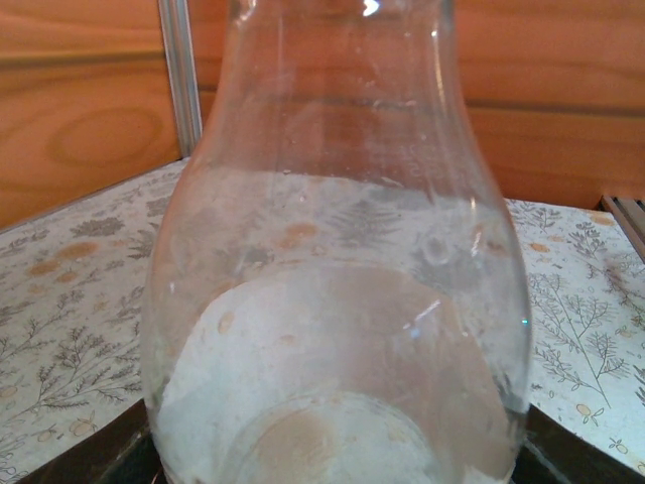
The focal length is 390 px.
the spot at pixel (537, 81) depth estimate	546 mm
direct distance the spot at pixel (631, 417)–the spot at pixel (39, 18)	751 mm
the spot at pixel (15, 243) or the spot at pixel (501, 277) in front	the spot at pixel (501, 277)
